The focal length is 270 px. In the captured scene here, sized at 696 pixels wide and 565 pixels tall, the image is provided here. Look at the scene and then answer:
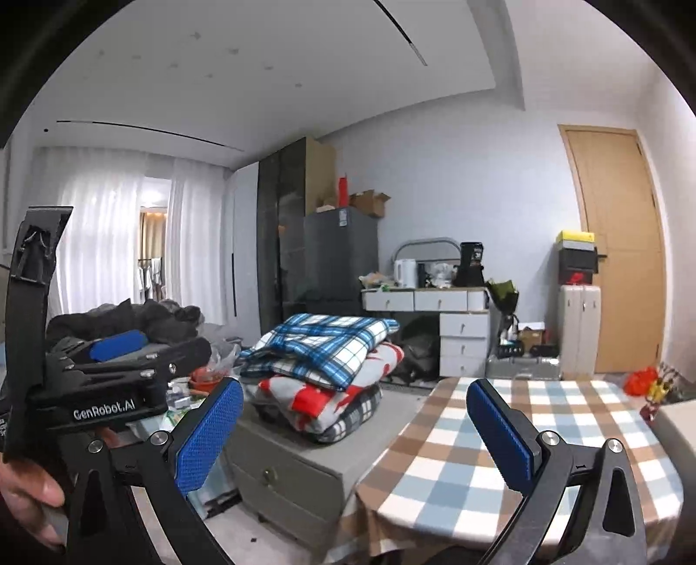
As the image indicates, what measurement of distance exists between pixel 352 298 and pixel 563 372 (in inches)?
58.90

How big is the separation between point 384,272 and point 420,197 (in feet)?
2.258

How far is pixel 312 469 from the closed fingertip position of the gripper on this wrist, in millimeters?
273

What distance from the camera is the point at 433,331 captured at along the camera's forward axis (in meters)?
1.835

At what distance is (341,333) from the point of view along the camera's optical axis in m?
0.376

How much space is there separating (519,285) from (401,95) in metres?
1.727

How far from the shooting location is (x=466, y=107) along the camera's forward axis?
1677mm

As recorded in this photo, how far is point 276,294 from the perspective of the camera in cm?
226.4

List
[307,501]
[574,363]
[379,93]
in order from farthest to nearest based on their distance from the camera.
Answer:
[379,93]
[574,363]
[307,501]

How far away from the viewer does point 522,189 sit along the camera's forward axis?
158.9cm

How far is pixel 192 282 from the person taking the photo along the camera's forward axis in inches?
87.81

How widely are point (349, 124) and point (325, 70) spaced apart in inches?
32.17

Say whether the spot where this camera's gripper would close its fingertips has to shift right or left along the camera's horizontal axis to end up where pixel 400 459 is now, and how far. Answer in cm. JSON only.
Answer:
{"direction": "right", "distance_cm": 7.3}

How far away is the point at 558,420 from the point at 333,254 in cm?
171.3

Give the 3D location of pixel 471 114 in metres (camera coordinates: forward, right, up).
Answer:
(1.669, 0.981, 1.503)

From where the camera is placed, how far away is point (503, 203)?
1.680m

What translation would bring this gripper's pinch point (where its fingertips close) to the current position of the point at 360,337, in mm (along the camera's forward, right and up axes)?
(233, 10, -19)

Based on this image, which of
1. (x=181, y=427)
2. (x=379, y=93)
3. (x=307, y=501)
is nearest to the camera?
(x=181, y=427)

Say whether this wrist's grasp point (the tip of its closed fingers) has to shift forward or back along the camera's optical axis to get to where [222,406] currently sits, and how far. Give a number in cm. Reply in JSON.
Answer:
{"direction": "back", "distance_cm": 3.9}

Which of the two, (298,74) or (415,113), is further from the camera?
(415,113)

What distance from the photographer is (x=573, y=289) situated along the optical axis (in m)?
1.155

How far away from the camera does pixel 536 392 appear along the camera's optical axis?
545 mm

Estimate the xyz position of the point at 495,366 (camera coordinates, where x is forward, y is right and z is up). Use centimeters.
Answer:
(126.3, 77.0, -37.6)

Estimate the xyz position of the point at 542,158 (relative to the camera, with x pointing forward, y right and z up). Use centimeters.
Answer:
(145.7, 144.6, 105.7)

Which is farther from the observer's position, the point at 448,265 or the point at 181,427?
the point at 448,265

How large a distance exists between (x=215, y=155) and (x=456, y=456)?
2.893 m

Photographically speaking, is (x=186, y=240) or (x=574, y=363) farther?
(x=186, y=240)
